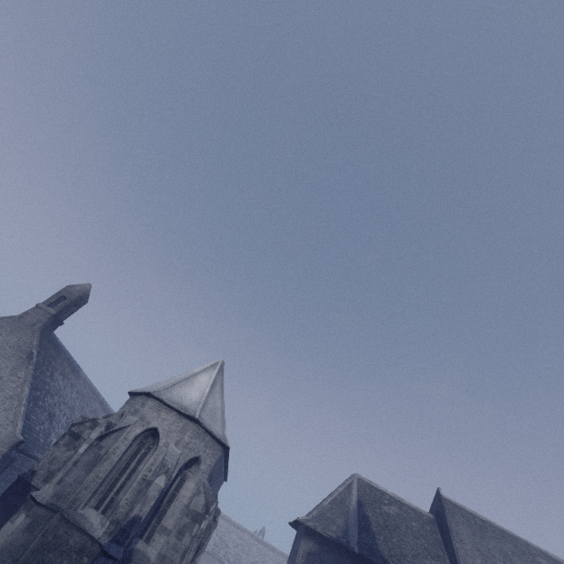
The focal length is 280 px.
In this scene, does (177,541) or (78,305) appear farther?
(78,305)

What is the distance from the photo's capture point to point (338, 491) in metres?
19.9

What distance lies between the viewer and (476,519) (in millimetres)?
19969

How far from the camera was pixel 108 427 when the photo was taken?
42.6ft

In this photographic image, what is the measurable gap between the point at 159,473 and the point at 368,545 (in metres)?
12.9

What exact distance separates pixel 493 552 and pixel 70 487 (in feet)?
81.3

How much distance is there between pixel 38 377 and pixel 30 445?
13.8 ft

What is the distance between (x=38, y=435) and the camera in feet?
58.0

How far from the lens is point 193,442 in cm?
1410

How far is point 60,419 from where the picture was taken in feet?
68.5

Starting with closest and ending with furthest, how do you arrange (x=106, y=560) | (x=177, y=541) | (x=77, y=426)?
(x=106, y=560), (x=177, y=541), (x=77, y=426)

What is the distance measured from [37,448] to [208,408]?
11.4 meters

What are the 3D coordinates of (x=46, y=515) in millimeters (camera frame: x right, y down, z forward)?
(-9084, 8982, 10867)

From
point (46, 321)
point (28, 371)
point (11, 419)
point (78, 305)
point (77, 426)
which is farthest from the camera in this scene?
point (78, 305)

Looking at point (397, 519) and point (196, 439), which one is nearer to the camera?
point (196, 439)

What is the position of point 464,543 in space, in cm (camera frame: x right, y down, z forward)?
(1164, 1663, 1795)

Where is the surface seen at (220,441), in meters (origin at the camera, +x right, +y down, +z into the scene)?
(-3.30, 8.58, 15.21)

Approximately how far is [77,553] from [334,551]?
13.1 m

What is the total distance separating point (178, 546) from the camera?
12.4 meters

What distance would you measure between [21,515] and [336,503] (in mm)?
16888

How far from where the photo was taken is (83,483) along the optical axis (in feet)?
39.4

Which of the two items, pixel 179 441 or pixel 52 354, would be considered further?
pixel 52 354

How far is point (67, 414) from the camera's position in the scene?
72.6ft
